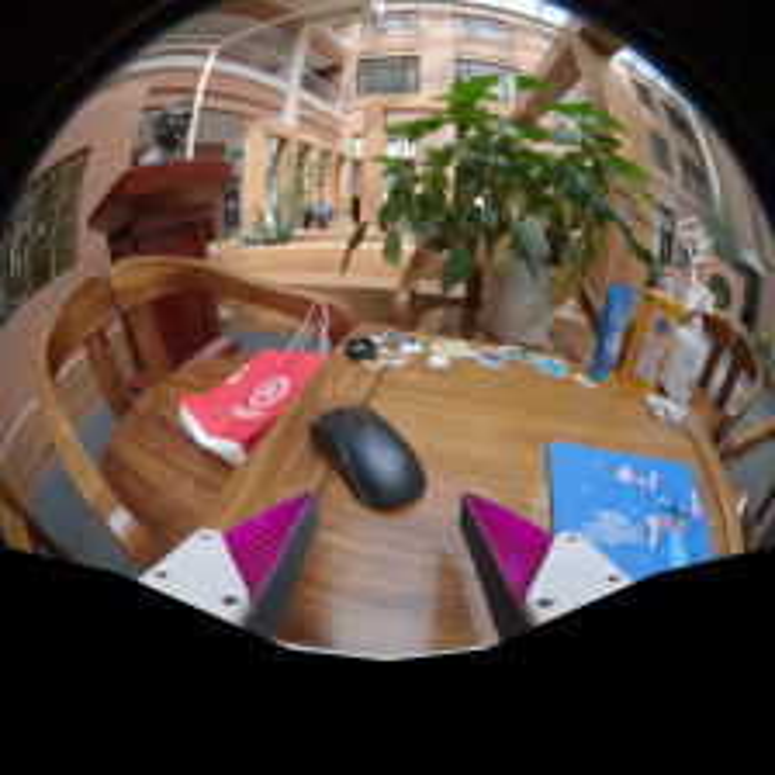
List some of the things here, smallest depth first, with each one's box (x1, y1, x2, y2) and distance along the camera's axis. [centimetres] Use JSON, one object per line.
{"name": "black computer mouse", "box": [308, 405, 426, 512], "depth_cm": 23.6}
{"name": "blue tube", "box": [588, 284, 633, 381], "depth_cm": 33.8}
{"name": "wooden chair", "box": [100, 256, 356, 550], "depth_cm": 40.4}
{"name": "small black object", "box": [346, 339, 377, 360], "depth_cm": 41.6}
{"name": "sticker", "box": [536, 356, 567, 377], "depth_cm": 43.9}
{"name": "sticker", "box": [477, 346, 509, 367], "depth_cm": 44.7}
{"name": "sticker", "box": [498, 346, 536, 363], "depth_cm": 46.1}
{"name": "red paper bag", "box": [180, 349, 325, 467], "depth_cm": 47.4}
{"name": "potted plant", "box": [374, 76, 654, 346], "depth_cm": 65.0}

